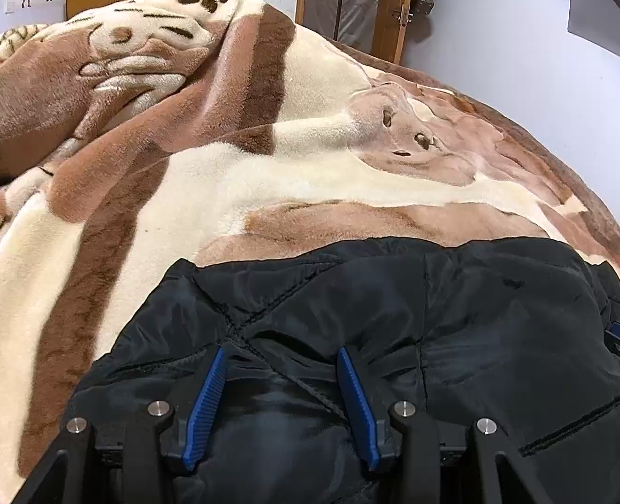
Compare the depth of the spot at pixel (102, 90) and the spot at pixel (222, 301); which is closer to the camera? The spot at pixel (222, 301)
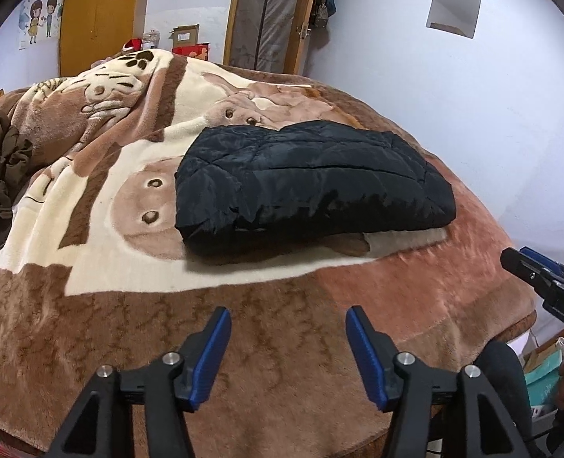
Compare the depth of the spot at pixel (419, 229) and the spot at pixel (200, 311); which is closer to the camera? The spot at pixel (200, 311)
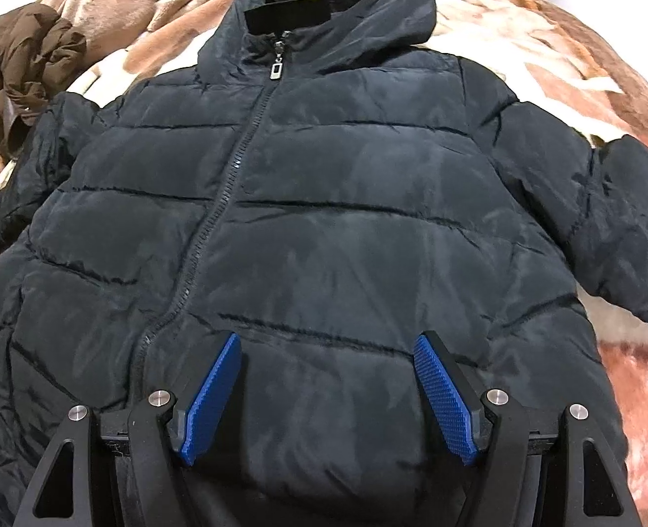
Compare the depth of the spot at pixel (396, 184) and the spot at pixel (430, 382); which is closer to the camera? The spot at pixel (430, 382)
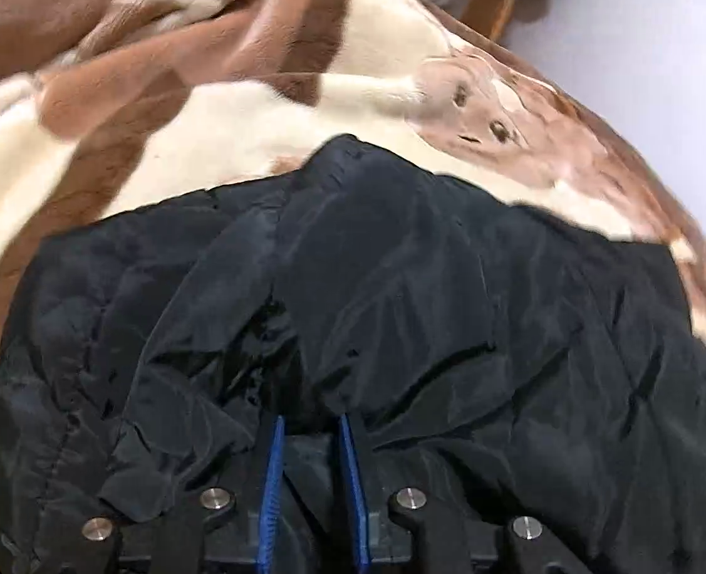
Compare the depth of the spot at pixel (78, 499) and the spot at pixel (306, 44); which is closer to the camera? The spot at pixel (78, 499)
